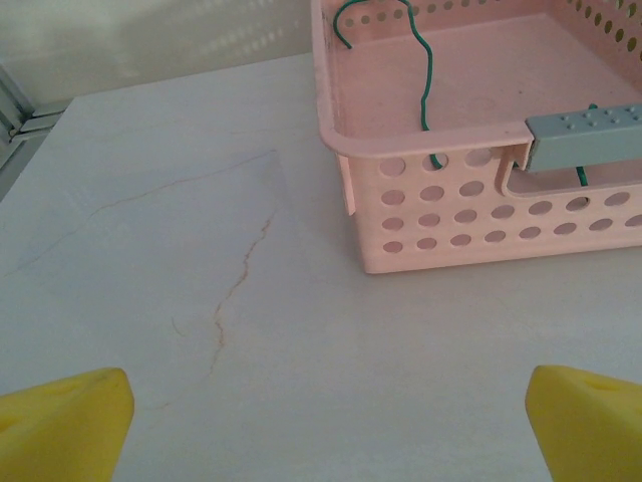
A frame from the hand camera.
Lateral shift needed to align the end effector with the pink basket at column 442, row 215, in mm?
46 millimetres right, more or less.
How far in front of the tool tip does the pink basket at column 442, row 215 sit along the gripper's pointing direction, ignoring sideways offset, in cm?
Still 7.6 centimetres.
